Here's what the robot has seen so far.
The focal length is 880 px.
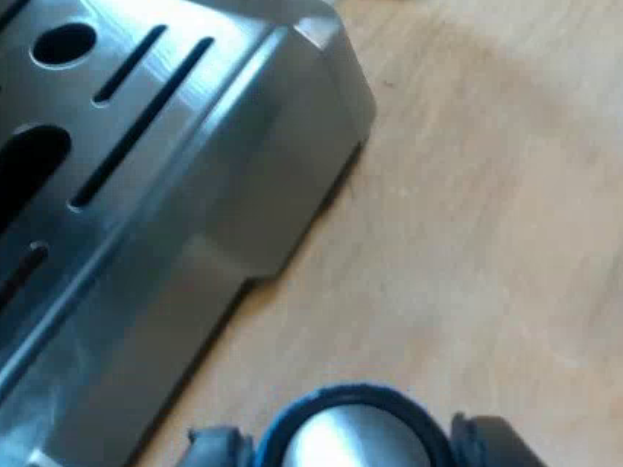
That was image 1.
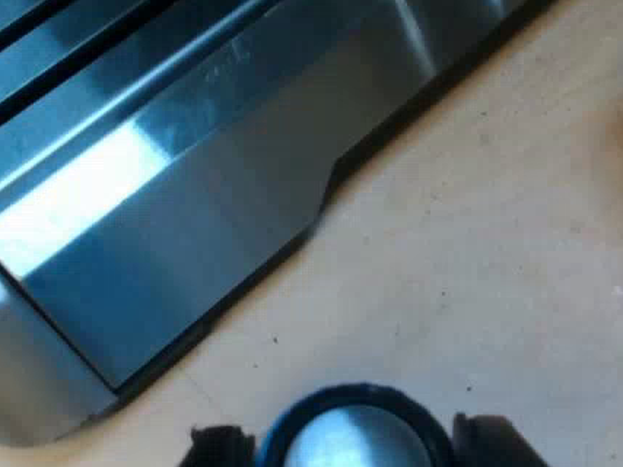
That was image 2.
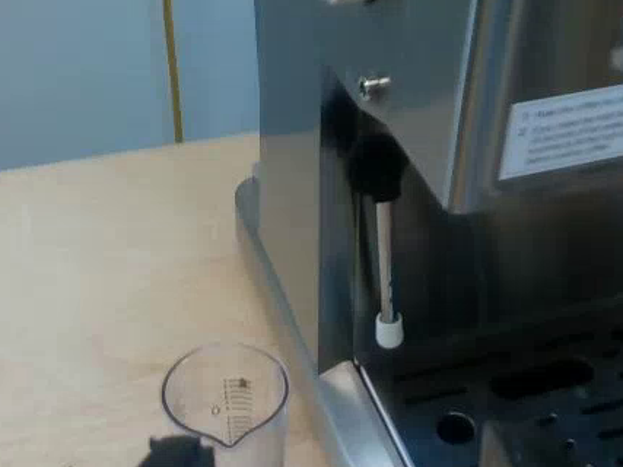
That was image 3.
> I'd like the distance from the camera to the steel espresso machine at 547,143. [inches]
10.0in
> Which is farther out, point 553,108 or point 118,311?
point 118,311
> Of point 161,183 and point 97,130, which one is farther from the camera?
point 97,130
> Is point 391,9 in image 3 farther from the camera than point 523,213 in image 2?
yes
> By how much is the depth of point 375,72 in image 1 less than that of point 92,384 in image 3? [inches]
7.4in
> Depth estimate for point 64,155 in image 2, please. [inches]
6.3in
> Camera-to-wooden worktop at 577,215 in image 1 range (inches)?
10.7in
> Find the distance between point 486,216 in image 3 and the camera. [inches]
16.6in
